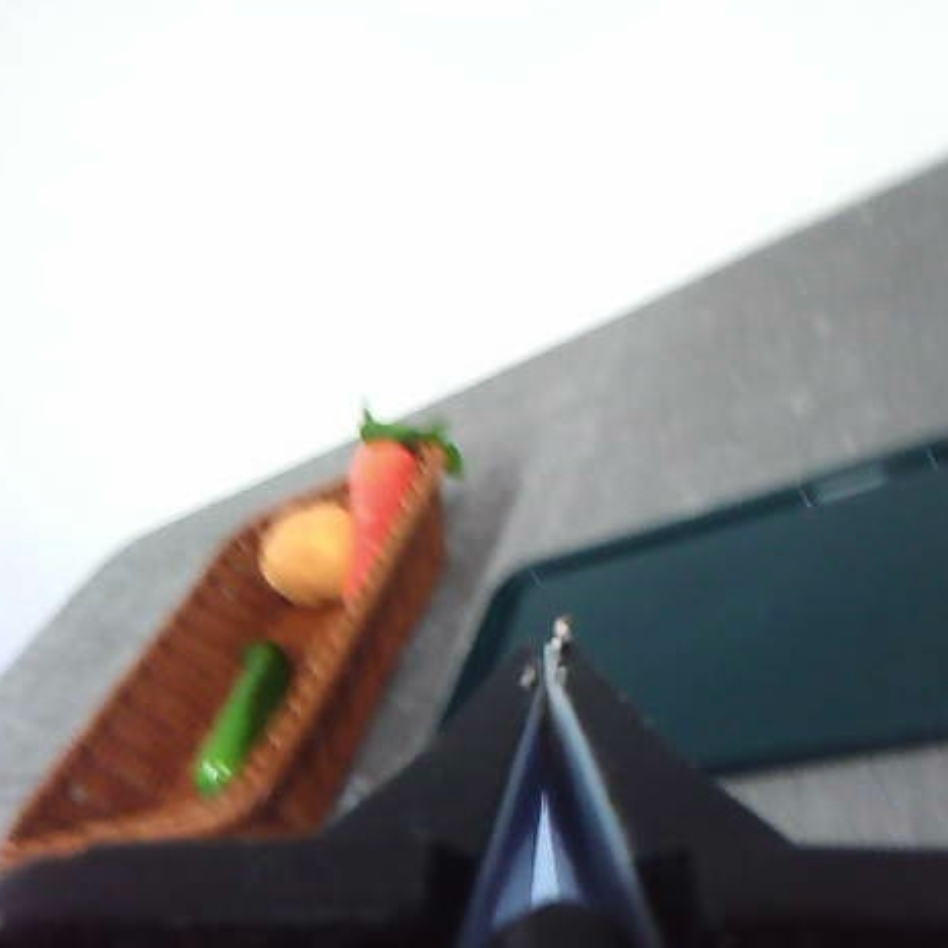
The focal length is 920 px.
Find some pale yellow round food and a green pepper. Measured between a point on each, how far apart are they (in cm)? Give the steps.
Pale yellow round food: pixel (309, 542), depth: about 58.0 cm
Green pepper: pixel (258, 689), depth: about 50.9 cm
Difference in the image plane: about 7.7 cm
Depth difference = 58.0 - 50.9 = 7.1 cm
Total distance = sqrt(difference in the image plane^2 + depth difference^2) = sqrt(7.7^2 + 7.1^2) = 10.5 cm
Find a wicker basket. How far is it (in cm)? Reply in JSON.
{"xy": [123, 785], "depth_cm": 51.9}
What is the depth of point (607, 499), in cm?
55.4
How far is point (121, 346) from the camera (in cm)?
91.6
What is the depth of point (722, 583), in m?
0.42
